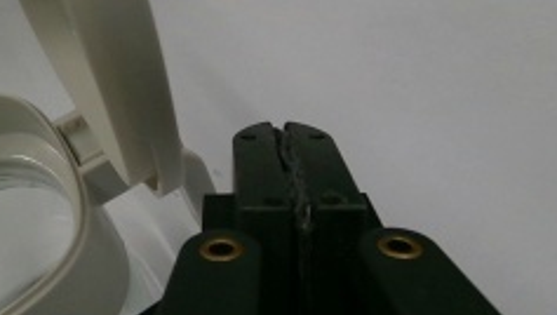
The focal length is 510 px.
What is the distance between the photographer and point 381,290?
0.07 m

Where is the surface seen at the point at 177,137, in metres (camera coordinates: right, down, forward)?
(-0.020, -0.004, 0.101)

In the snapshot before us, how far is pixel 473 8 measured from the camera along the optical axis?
12.22 inches

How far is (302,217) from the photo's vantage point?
0.08 metres

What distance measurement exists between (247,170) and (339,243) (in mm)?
21

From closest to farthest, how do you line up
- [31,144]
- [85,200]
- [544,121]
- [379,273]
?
[379,273]
[85,200]
[31,144]
[544,121]

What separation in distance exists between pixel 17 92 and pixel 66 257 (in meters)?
0.21

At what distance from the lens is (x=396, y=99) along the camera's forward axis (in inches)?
10.67

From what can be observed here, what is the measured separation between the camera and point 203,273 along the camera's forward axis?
6.6 centimetres

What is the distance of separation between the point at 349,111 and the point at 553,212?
0.332 ft

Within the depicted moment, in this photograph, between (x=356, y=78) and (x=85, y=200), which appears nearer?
(x=85, y=200)

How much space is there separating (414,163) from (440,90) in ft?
0.17

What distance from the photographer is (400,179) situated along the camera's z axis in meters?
0.24

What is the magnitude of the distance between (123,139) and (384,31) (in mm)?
236

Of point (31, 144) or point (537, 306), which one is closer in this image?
point (31, 144)

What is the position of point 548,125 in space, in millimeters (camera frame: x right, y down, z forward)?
(131, -16, 260)

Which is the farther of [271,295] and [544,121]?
[544,121]

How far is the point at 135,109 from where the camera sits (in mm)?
89

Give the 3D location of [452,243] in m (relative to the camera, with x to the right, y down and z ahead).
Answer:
(0.073, 0.036, 0.225)

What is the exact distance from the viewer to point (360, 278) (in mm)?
72

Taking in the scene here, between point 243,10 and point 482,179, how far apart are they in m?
0.17

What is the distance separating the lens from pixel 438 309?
0.06 m

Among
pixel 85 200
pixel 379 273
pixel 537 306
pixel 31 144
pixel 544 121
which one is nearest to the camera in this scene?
pixel 379 273
